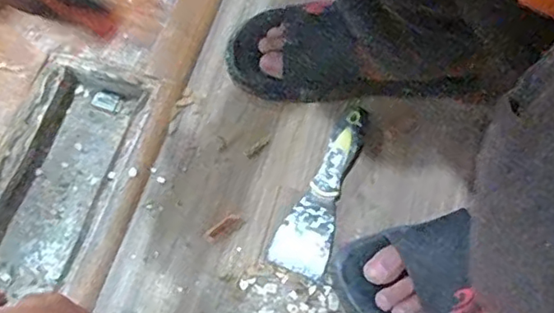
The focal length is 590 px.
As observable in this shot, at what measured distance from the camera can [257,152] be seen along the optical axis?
0.643 metres

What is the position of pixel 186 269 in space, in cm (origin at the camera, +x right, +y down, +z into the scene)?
(-9.1, 11.4, 58.8)

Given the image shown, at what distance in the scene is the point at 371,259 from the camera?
0.572 m

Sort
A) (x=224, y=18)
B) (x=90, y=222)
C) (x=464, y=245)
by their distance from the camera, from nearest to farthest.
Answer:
(x=464, y=245) < (x=90, y=222) < (x=224, y=18)

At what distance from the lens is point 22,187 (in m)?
0.652

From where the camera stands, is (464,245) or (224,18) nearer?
(464,245)

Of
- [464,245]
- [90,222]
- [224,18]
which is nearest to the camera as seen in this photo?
[464,245]

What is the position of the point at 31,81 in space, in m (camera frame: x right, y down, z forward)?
(-0.279, -0.085, 0.665)

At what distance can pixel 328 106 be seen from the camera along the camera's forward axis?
25.76 inches

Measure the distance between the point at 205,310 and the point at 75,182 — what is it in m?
0.218

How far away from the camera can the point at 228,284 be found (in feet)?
1.920

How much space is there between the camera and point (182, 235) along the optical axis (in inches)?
23.76

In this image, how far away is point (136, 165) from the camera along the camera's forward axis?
2.033 ft

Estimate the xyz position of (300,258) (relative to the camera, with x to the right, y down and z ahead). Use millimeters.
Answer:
(24, 103, 594)

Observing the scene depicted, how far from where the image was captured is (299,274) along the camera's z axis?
1.929 ft

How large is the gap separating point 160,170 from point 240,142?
9.2 cm

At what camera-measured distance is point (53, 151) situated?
2.213 ft

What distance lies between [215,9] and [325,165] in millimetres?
248

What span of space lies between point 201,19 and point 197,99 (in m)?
0.111

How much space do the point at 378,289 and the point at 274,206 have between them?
0.445ft

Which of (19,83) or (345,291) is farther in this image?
(19,83)

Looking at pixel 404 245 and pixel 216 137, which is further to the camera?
pixel 216 137

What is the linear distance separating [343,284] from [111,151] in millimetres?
307
